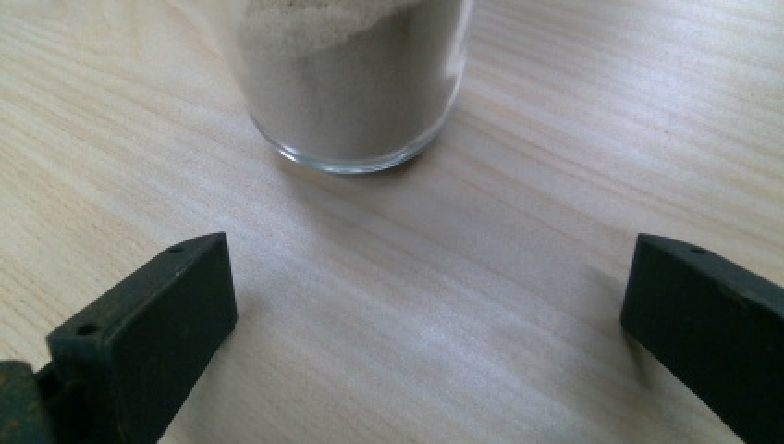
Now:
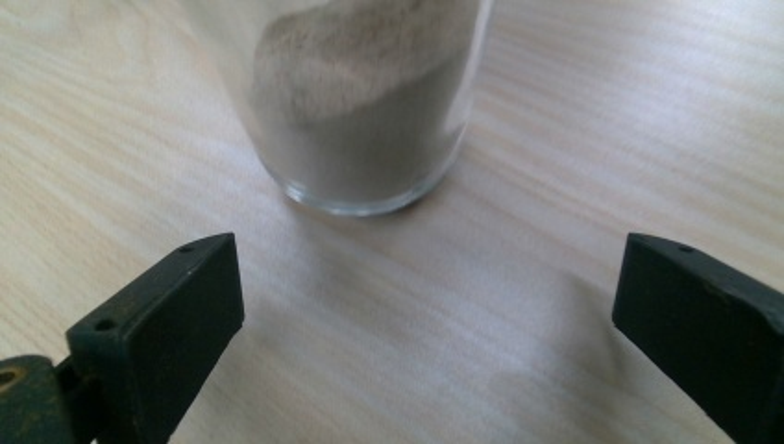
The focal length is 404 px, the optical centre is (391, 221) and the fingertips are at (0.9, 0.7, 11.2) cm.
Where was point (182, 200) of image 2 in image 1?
[170, 166]
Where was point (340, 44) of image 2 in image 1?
out of view
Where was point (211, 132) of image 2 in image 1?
[201, 100]
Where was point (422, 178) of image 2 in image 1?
[415, 134]
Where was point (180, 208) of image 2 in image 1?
[168, 173]
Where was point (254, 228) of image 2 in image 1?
[244, 191]
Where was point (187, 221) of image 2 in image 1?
[176, 185]
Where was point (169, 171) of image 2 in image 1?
[157, 137]
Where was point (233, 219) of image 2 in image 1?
[223, 183]
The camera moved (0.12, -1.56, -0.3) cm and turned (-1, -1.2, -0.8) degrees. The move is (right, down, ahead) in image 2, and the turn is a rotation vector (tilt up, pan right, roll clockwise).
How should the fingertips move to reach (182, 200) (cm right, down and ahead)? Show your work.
Same point in image 1: (170, 166)
Lens distortion: small
With the camera's turn undone = (170, 166) rotated by (1, 1.2, 0.8) degrees = (181, 156)
Parallax in y = 156 - 200 = -44 px
Pixels from centre = 156 - 221 = -65 px
Depth = (focal length * move down - pixels from centre * move ahead) / parallax = (404 * (-1.56) - (-65) * (-0.3)) / (-44) = (-630.24 - 19.5) / (-44) = -649.74 / (-44) = 14.8 cm
Right of the camera = (x - centre x) * depth / focal length = (182 - 391) * 14.8 / 404 = -7.7 cm
Down from the camera = (y - centre y) * depth / focal length = (200 - 221) * 14.8 / 404 = -0.8 cm
From the fingertips = (right, down, depth) - fingertips = (-7.7, -0.8, 14.8) - (0.9, 0.7, 11.2) = (-8.6, -1.5, 3.6) cm
Would the fingertips close on that exact spot? no
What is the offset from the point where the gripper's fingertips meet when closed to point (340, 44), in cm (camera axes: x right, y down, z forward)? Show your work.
Same point in image 1: out of view, so can't triangulate
Estimated depth ~ 7.8 cm
Right of the camera = (x - centre x) * depth / focal length = (340 - 391) * 7.8 / 404 = -1.0 cm
Down from the camera = (y - centre y) * depth / focal length = (44 - 221) * 7.8 / 404 = -3.4 cm
From the fingertips = (right, down, depth) - fingertips = (-1.0, -3.4, 7.8) - (0.9, 0.7, 11.2) = (-1.9, -4.1, -3.4) cm
Would the fingertips close on that exact spot? no
